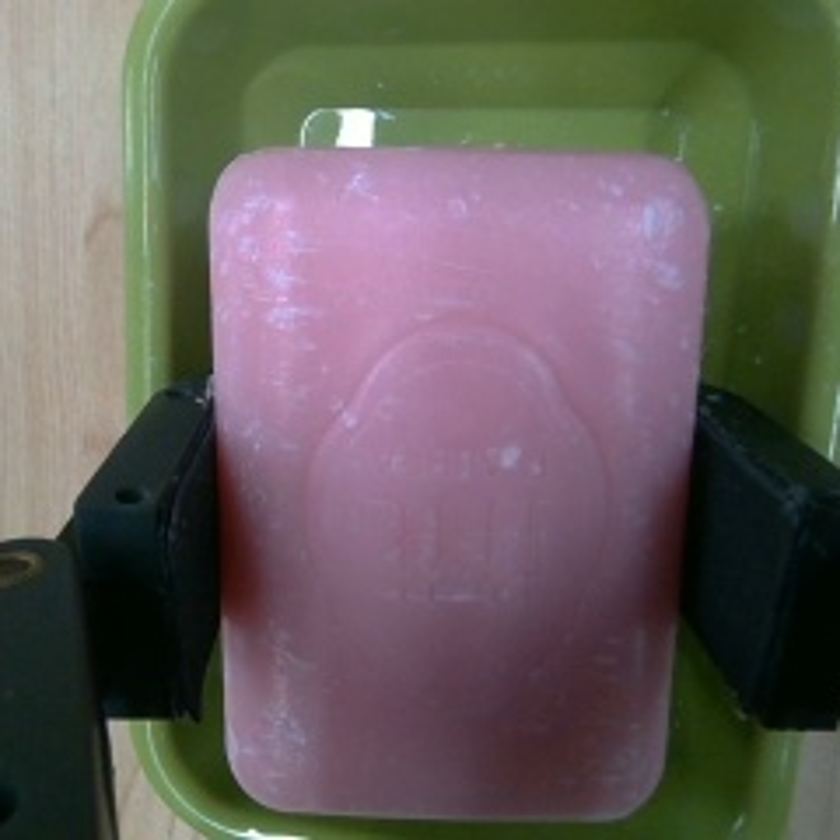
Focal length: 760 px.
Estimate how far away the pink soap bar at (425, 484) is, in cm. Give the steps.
Physical size ≈ 4.8 cm
Edges: (222, 484), (684, 484)
Apparent size = 684 - 222 = 462 px
Distance = focal length * physical size / apparent size = 760 * 4.8 / 462 = 7.9 cm
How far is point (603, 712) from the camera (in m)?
0.081
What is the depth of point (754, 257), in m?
0.099
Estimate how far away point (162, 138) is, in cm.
9.7
